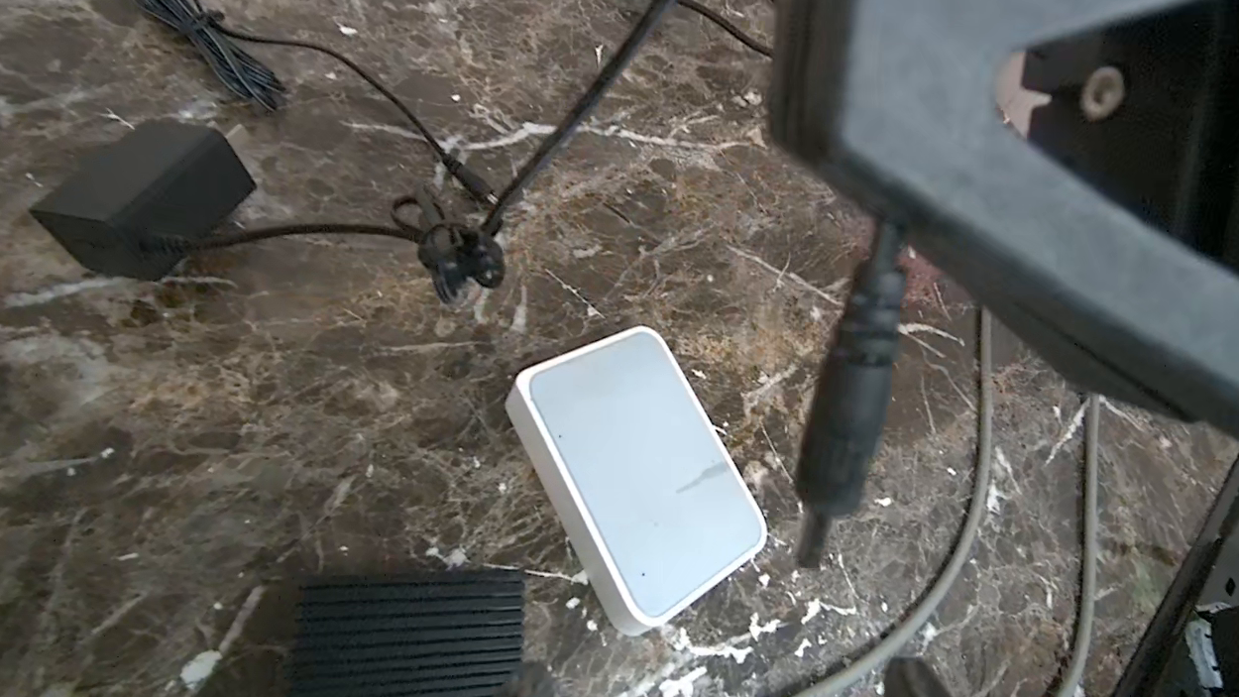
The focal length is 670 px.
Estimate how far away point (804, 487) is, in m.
0.07
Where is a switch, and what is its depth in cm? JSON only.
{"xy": [639, 469], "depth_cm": 26.5}
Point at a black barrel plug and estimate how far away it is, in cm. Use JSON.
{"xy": [845, 407], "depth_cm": 7.1}
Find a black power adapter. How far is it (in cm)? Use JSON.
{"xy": [139, 196], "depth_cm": 21.9}
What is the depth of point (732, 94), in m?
0.45
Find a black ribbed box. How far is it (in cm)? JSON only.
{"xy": [392, 675], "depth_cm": 19.4}
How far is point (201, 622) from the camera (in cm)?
20.0
